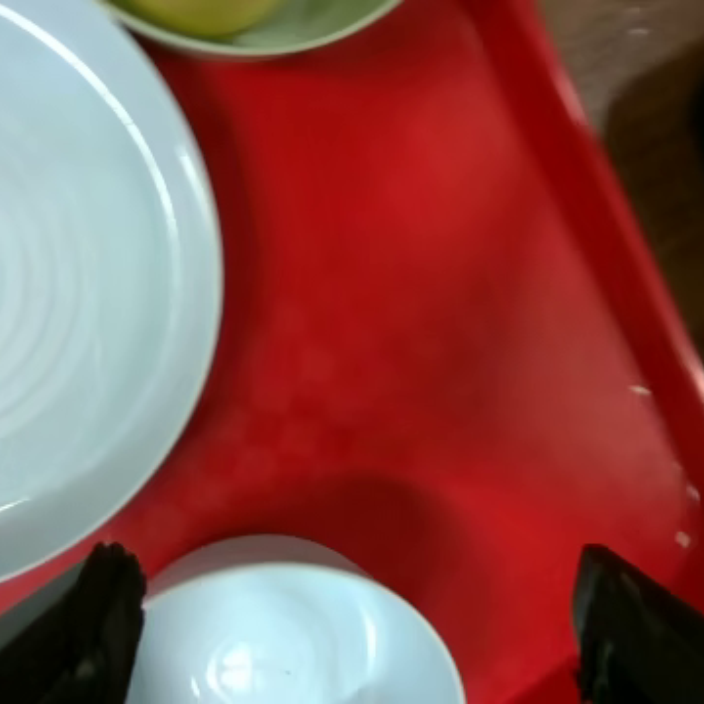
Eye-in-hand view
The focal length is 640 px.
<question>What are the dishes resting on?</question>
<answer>They are resting on a red tray with a raised rim.</answer>
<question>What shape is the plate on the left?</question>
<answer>Round</answer>
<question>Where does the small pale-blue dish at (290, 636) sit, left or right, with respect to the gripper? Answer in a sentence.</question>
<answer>To line up with the small pale-blue dish at (290, 636), the gripper must shift left.</answer>
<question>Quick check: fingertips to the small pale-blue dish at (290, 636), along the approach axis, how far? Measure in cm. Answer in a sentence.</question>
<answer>Depth-wise, along the approach, the small pale-blue dish at (290, 636) lies in front of the fingers by 8.4 cm.</answer>
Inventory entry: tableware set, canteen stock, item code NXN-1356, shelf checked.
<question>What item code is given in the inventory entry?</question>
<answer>NXN-1356</answer>
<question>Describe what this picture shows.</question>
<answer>A close-up from above shows a pale plate, a white cup or bowl and part of a green bowl with something yellowish in it, with dark gripper fingers at the lower edges.</answer>
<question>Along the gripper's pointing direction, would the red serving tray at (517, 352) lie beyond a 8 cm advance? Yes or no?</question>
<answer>Yes.</answer>
